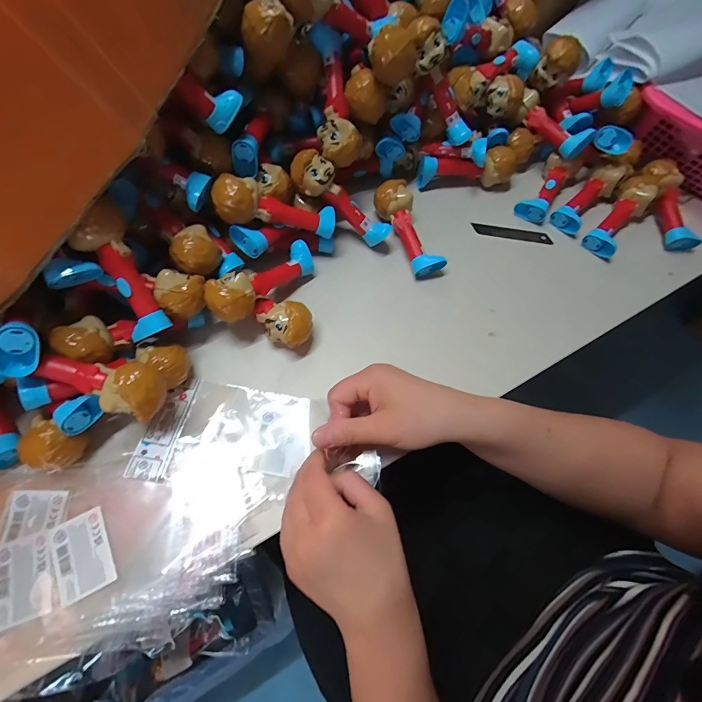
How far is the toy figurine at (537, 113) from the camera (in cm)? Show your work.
Endpoints: (490, 85), (585, 148)
Physical size ≈ 14.3 cm
Size in pixels = √((585 − 490)² + (148 − 85)²) = 114 px
Focal length ≈ 360 px
Depth = focal length × physical size / size in pixels = 360 × 14.3 / 114 = 45.2 cm
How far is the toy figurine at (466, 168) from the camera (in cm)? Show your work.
Endpoints: (416, 175), (516, 164)
Physical size ≈ 13.1 cm
Size in pixels = √((516 − 416)² + (175 − 164)²) = 101 px
Depth = focal length × physical size / size in pixels = 360 × 13.1 / 101 = 46.7 cm
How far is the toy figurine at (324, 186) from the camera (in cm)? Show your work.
Endpoints: (295, 156), (381, 243)
Physical size ≈ 13.6 cm
Size in pixels = √((381 − 295)² + (243 − 156)²) = 122 px
Depth = focal length × physical size / size in pixels = 360 × 13.6 / 122 = 40.1 cm
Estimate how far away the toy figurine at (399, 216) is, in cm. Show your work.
Endpoints: (383, 182), (432, 275)
Physical size ≈ 12.4 cm
Size in pixels = √((432 − 383)² + (275 − 182)²) = 105 px
Depth = focal length × physical size / size in pixels = 360 × 12.4 / 105 = 42.5 cm
